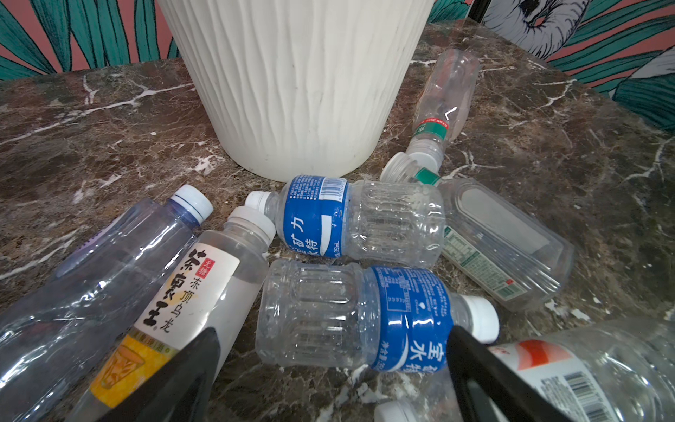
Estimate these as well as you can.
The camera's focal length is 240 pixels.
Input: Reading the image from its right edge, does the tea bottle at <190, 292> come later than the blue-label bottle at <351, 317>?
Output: yes
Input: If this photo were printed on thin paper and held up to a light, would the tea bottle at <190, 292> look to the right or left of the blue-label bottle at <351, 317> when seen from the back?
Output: right
